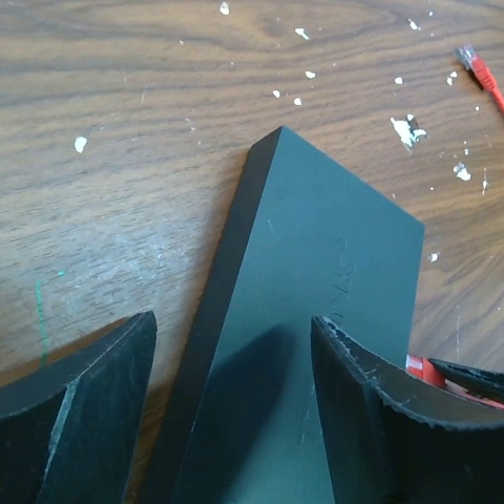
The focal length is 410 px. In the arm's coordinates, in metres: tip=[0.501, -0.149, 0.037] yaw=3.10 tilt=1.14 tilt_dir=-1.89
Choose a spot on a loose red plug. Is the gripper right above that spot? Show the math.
Loose red plug: at (476, 64)
Where the gripper would land: (231, 322)
Error right in the picture: about 0.227 m
Error up in the picture: about 0.211 m
Picture right, in the arm's axes = (cos(yaw), sin(yaw)) = (cos(3.10), sin(3.10)) = (-0.999, 0.042)
Picture up, in the arm's axes = (-sin(yaw), cos(yaw)) = (-0.042, -0.999)
Move = error right * picture right + error up * picture up = 0.227 * (-0.999, 0.042) + 0.211 * (-0.042, -0.999) = (-0.236, -0.201) m
Target = tip + move = (0.501, -0.149) + (-0.236, -0.201) = (0.265, -0.350) m
Distance to move = sqrt((-0.236)^2 + (-0.201)^2) = 0.310 m
Lined up (within 0.02 m)? 0.310 >= 0.02, so no
